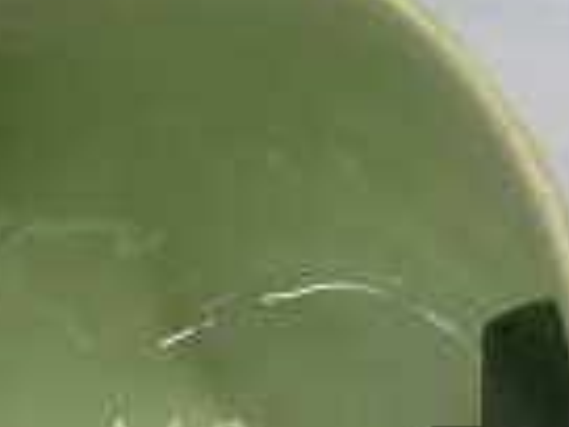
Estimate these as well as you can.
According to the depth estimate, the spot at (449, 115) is 4 in from the camera.
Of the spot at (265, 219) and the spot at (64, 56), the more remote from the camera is the spot at (265, 219).
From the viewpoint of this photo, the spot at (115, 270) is 5 in away.
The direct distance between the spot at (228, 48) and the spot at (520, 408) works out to 2 in.
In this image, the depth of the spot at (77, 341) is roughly 5 in.
